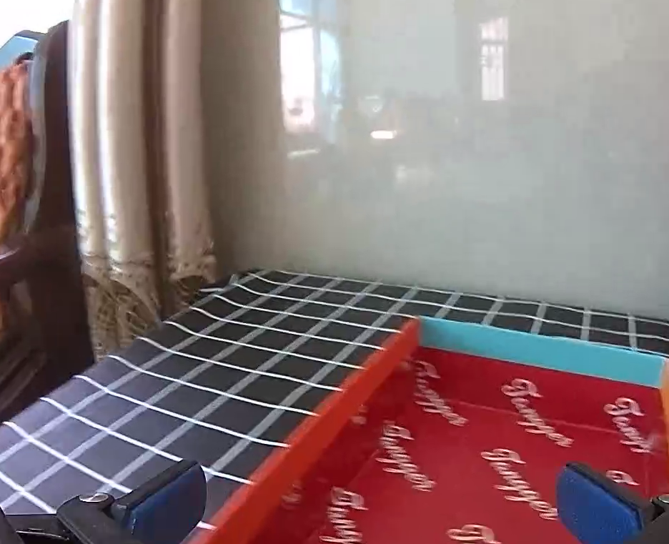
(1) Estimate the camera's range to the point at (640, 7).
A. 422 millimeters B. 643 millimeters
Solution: A. 422 millimeters
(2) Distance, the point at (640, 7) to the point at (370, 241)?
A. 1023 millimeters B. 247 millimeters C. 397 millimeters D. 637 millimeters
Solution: C. 397 millimeters
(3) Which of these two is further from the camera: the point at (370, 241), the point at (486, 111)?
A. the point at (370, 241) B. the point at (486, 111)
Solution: A. the point at (370, 241)
